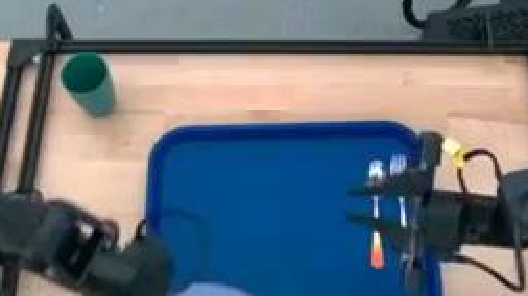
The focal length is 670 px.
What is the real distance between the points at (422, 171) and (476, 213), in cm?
7.2
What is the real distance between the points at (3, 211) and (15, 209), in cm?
1.2
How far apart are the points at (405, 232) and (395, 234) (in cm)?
1.5
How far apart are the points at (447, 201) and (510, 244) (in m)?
0.116
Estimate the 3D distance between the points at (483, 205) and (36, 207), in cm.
46.8
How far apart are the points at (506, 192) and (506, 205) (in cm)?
1.3
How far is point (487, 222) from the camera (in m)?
0.707
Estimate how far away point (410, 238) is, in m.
0.730
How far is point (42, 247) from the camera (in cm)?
67.2
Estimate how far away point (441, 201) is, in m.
0.660
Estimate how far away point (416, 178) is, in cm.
71.4
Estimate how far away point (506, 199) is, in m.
0.666
